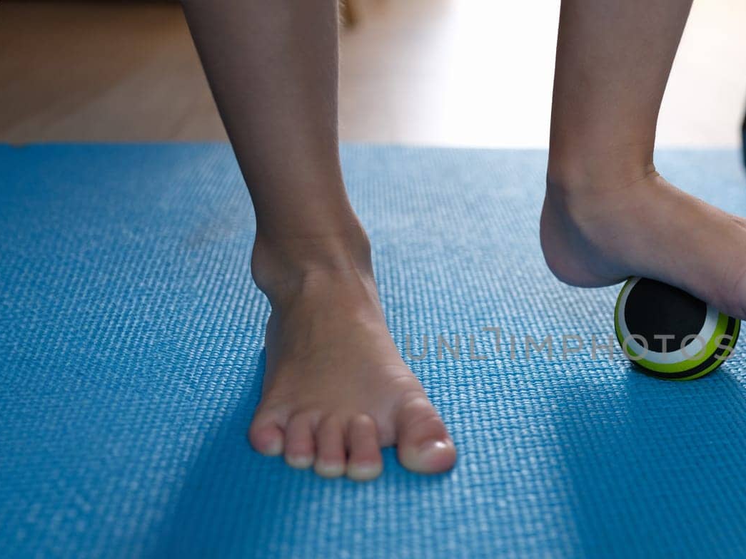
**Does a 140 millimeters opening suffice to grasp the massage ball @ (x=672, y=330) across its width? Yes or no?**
Yes.

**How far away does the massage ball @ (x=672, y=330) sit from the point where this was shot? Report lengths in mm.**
Roughly 671 millimeters.

